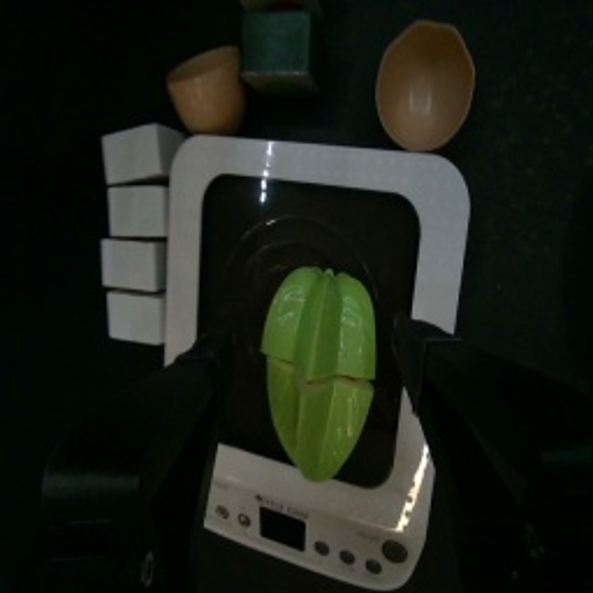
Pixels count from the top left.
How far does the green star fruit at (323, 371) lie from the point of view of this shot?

14 cm

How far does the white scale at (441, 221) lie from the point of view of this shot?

17 cm

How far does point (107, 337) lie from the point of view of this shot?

26 cm

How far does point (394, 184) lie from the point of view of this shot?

17 cm

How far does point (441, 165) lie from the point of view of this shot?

17 cm

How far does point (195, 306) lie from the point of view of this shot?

21 cm

